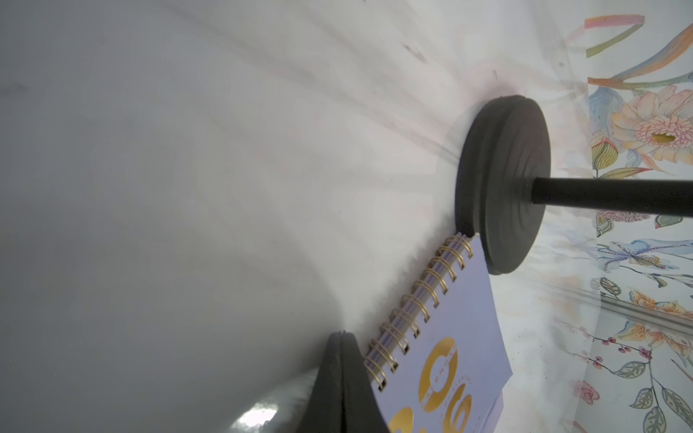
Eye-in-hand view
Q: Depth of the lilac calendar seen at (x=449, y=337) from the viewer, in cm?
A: 12.5cm
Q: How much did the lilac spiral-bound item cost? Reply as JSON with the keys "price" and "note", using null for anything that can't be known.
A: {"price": null, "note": "The photo doesn't show what it cost, so I can't tell."}
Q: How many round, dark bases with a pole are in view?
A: Just one
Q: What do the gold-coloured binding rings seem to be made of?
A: Metal wire
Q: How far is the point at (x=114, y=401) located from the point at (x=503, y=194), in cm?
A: 16.6cm
